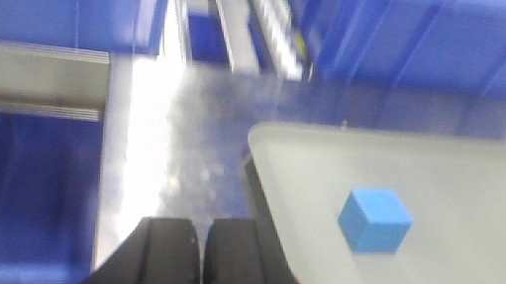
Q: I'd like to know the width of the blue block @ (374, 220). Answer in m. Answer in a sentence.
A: The blue block @ (374, 220) has a width of 0.053 m.
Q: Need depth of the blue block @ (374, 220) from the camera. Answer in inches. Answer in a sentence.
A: Seen from the camera, the blue block @ (374, 220) lies at a depth of 13.9 in.
